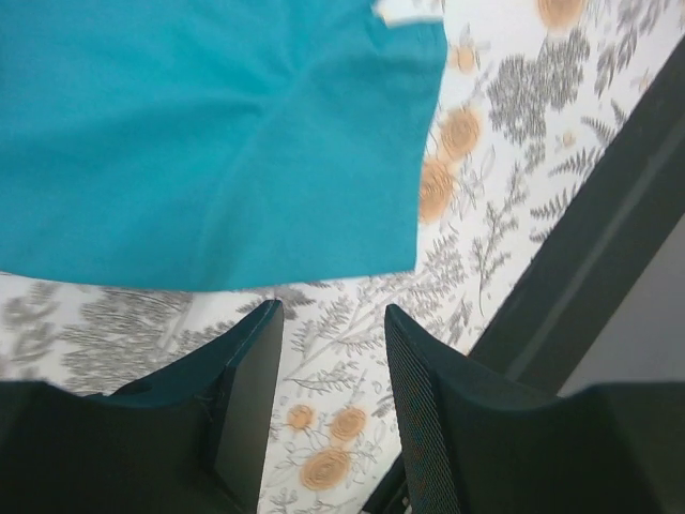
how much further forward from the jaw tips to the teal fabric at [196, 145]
Close to 9.2cm.
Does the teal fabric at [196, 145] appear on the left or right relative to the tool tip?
left
